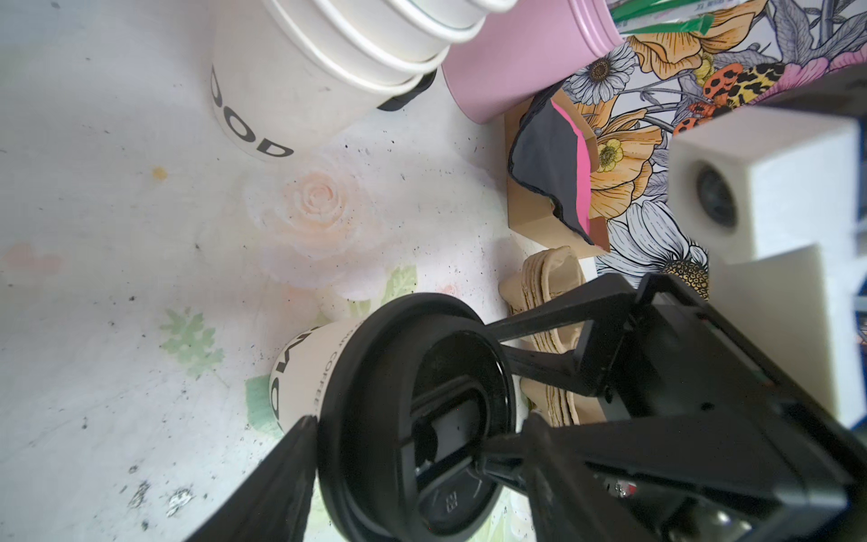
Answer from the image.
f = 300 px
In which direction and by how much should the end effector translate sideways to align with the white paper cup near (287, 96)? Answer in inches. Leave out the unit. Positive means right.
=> -2.5
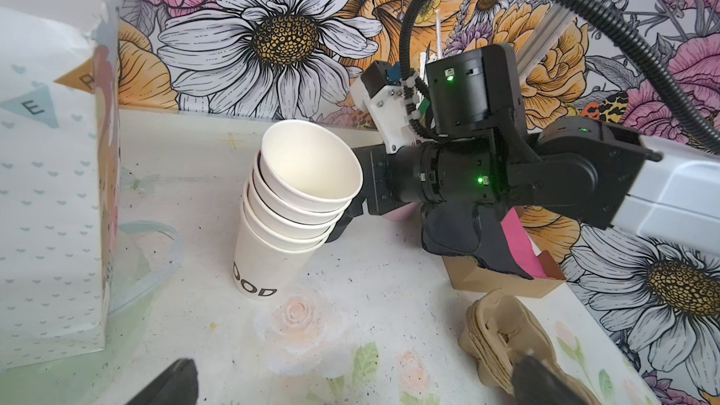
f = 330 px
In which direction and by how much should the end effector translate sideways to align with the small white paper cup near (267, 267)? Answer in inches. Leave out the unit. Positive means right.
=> -3.4
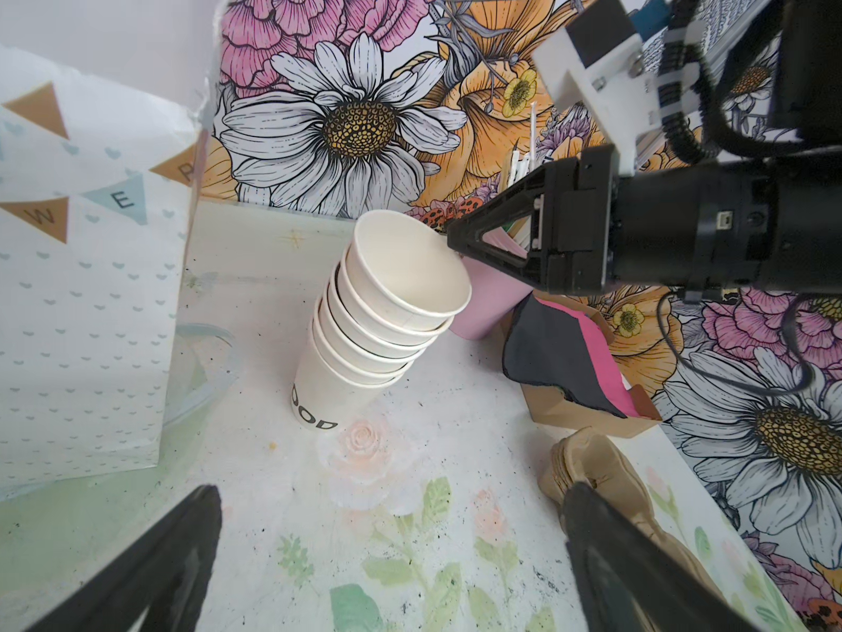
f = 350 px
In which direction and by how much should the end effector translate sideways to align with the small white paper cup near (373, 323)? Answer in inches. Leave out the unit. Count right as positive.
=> -0.6
